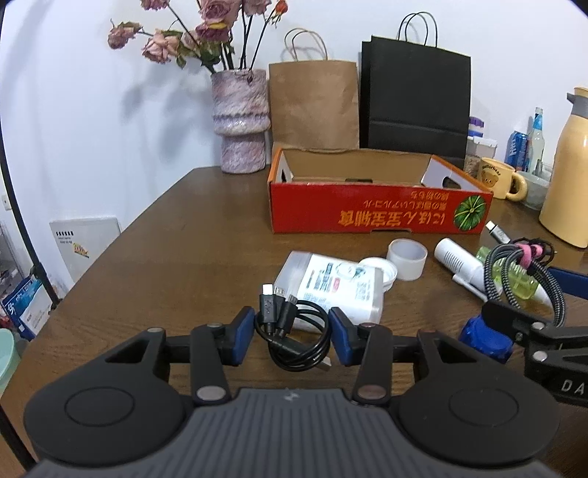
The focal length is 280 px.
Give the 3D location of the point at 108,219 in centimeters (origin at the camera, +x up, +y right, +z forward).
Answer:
(9.3, -64.8, 81.1)

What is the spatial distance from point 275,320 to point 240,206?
0.331 metres

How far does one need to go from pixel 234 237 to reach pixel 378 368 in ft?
1.024

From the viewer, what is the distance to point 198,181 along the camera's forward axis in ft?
1.896

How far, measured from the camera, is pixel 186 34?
17.81 inches

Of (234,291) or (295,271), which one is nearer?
(295,271)

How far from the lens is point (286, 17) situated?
0.502 metres

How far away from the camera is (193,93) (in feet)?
2.019

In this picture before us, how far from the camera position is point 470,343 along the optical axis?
0.594ft

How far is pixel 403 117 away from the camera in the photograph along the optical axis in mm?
525

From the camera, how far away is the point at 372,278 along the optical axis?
0.701 feet

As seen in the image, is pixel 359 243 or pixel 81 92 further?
pixel 81 92

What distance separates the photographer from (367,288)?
0.669ft

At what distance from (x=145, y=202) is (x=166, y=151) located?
19.0cm

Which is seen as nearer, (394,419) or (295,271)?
(394,419)

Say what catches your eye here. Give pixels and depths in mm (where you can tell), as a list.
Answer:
- light floppy black cable (294, 331)
- red box (379, 210): 343 mm

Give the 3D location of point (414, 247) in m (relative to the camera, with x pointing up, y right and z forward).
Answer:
(-0.002, 0.139, 0.291)

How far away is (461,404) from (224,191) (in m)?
0.523
